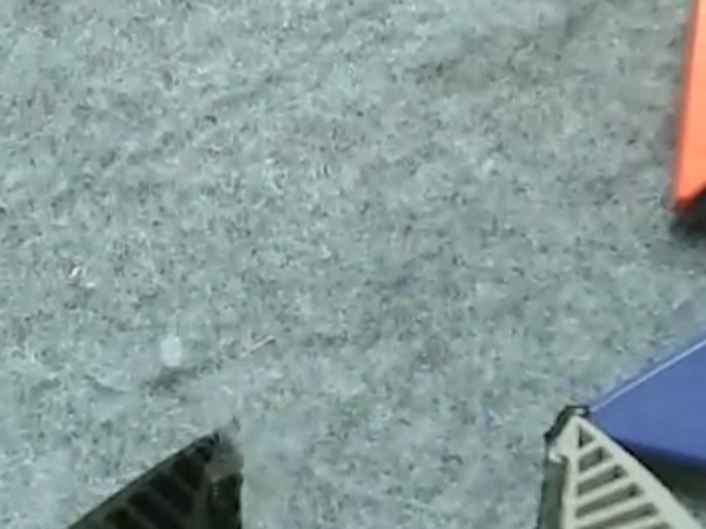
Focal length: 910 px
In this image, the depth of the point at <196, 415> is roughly 0.16 meters.
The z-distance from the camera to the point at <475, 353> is 0.15 meters.
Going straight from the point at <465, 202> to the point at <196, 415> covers 0.06 meters.
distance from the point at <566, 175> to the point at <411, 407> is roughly 0.05 meters
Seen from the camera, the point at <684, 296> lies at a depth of 0.15 meters.
